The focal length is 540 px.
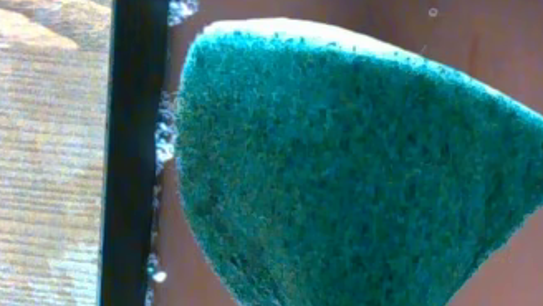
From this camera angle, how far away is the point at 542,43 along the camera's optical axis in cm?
19.2

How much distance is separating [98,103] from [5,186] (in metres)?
0.054

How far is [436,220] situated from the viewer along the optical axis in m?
0.075

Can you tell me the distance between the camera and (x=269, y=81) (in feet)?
0.259

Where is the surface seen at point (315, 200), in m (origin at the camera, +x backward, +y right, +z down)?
(-0.076, 0.006, 0.007)

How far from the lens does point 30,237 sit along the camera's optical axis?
245 mm

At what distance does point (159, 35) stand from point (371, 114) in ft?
0.497

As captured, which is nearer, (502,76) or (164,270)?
(502,76)

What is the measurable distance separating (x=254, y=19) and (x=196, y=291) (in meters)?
0.112

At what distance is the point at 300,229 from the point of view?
7.8 cm

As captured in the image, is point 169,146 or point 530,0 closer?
point 530,0

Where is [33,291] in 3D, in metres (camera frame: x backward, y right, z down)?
(-0.246, -0.101, 0.061)

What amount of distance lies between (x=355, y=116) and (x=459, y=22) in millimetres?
144

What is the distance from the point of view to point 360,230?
0.075 meters

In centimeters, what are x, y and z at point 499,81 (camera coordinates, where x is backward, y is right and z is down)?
(-19.7, 8.7, -2.8)

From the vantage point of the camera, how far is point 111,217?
196mm

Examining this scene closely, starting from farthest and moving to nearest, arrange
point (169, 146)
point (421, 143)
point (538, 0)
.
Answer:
point (169, 146)
point (538, 0)
point (421, 143)

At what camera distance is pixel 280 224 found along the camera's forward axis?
0.079 meters

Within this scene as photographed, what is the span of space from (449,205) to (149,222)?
164 mm

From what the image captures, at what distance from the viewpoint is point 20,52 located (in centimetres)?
23.9

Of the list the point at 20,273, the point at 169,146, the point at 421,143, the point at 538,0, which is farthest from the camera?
the point at 20,273
